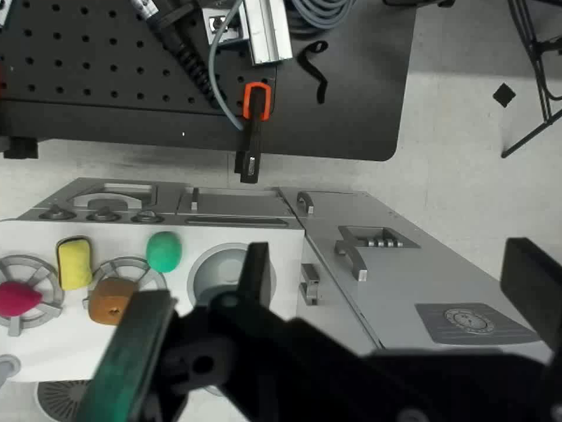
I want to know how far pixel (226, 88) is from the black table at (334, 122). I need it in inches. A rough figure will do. 5 in
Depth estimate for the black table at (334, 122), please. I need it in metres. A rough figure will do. 0.52 m
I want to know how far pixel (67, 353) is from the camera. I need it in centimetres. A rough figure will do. 79 cm
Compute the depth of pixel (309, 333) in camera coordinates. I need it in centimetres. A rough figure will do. 9 cm
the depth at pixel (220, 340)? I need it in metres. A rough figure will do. 0.11 m
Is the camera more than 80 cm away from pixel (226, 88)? nope
